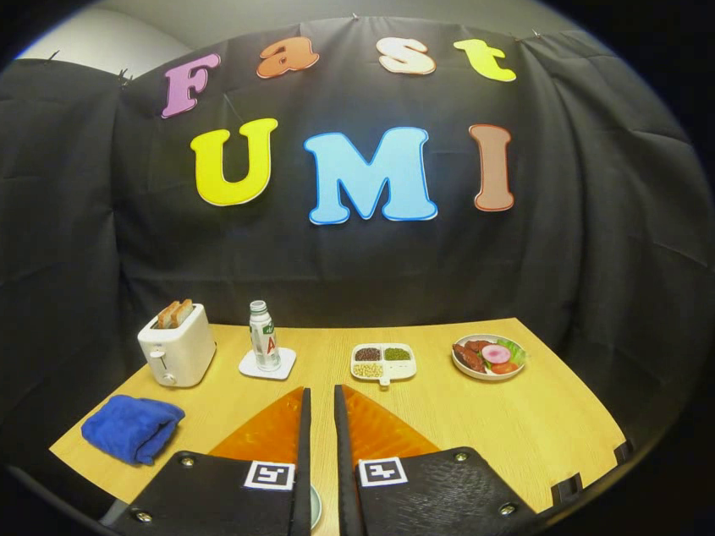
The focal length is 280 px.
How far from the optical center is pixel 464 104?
48.8 cm

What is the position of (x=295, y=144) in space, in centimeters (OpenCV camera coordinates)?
(-12.0, -29.9, 51.7)

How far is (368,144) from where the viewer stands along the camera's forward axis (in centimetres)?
51.8

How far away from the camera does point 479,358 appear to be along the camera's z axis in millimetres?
455

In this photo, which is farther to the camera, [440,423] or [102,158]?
[102,158]

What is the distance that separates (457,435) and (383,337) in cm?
31.6

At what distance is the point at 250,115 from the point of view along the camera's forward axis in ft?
1.623

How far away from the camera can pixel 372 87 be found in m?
0.482

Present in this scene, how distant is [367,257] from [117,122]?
33.45 inches

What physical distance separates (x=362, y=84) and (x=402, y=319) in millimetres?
617

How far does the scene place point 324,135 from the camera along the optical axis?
51.2cm

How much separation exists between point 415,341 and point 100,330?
81.1 cm

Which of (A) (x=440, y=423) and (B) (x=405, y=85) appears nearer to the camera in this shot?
(A) (x=440, y=423)

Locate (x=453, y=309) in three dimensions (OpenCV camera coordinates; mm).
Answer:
(230, 110, 623)

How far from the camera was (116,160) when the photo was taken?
490mm

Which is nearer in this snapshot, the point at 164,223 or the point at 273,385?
the point at 273,385

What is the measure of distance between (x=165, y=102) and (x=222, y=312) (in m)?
0.671

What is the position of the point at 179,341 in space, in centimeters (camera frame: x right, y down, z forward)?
(-26.5, 12.6, 34.3)

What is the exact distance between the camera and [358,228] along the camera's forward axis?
1.863 feet

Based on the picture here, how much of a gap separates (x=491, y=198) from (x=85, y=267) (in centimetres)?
100.4

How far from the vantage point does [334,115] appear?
1.644 ft
